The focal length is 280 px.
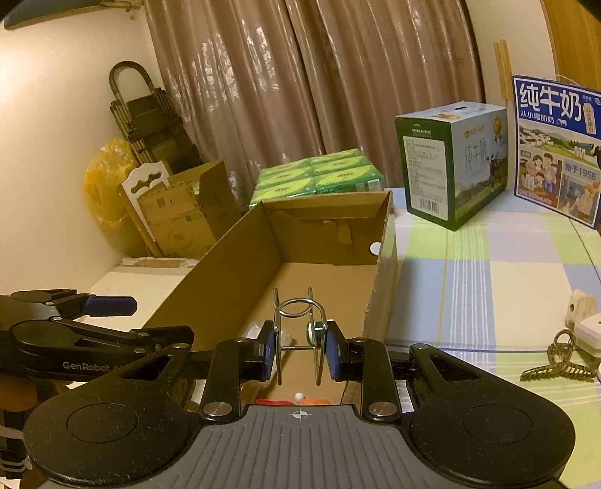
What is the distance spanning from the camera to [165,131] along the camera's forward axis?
1626 mm

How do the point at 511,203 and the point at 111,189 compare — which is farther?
the point at 111,189

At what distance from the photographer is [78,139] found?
1110 millimetres

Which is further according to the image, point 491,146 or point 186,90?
point 186,90

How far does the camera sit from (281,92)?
4.445 feet

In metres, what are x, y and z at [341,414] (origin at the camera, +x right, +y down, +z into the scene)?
(0.009, 0.035, 0.056)

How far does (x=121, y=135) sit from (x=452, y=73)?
189.6cm

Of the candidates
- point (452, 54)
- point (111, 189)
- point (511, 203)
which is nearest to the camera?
point (511, 203)

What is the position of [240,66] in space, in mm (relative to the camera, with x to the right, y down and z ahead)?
(-350, -1118, 1323)

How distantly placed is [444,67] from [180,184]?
1.34 meters

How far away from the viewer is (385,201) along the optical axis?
1.215 feet

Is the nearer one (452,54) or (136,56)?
(452,54)

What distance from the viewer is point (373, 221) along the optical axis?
396 millimetres

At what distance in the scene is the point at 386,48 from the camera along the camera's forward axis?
101.6 cm

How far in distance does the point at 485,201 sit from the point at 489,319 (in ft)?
1.05

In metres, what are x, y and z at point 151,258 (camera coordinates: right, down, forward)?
(-0.796, -0.006, 1.355)

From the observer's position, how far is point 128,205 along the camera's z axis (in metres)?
1.21

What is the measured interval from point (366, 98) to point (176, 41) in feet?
4.28

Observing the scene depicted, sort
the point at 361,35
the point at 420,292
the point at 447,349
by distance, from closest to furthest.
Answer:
the point at 447,349 → the point at 420,292 → the point at 361,35

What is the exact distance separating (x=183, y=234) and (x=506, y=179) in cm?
124.7

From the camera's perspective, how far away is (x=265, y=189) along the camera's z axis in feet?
1.91

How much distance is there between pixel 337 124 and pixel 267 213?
3.624 ft

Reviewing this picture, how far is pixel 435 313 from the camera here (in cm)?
33.7
